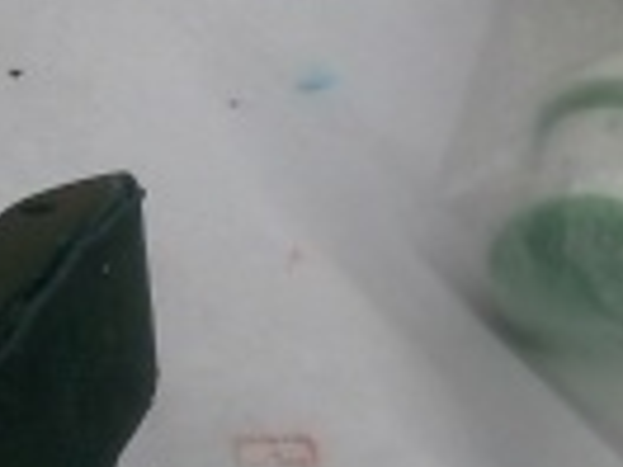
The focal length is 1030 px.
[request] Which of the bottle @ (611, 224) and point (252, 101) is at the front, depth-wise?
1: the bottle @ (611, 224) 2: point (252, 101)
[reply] 1
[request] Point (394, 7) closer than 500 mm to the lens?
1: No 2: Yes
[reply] 2
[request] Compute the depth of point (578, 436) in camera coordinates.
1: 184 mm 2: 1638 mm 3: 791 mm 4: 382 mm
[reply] 1
